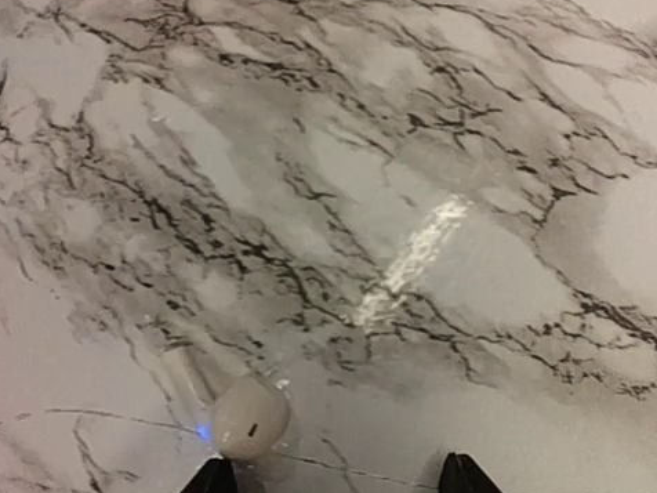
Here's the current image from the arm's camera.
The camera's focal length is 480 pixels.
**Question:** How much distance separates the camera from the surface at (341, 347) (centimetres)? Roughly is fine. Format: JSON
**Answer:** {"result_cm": 10}

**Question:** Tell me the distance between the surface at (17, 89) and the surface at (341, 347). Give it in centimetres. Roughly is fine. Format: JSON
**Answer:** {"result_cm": 12}

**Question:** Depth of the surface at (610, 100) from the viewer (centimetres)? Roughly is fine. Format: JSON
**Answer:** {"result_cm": 12}

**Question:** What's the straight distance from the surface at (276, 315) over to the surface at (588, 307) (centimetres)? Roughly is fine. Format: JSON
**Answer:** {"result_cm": 8}

